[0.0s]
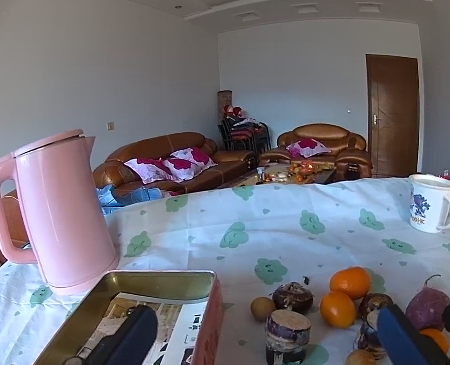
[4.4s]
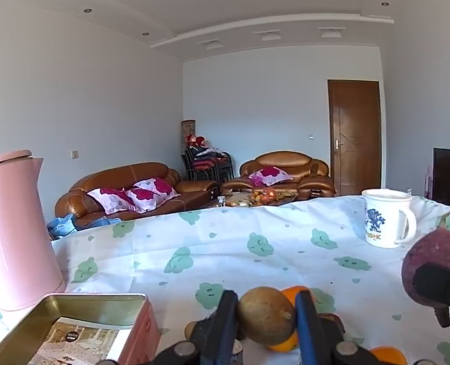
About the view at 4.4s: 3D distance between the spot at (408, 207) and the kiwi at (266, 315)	17 inches
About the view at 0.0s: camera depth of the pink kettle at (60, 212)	13 inches
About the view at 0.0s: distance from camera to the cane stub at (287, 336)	7 inches
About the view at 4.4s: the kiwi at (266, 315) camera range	4 inches
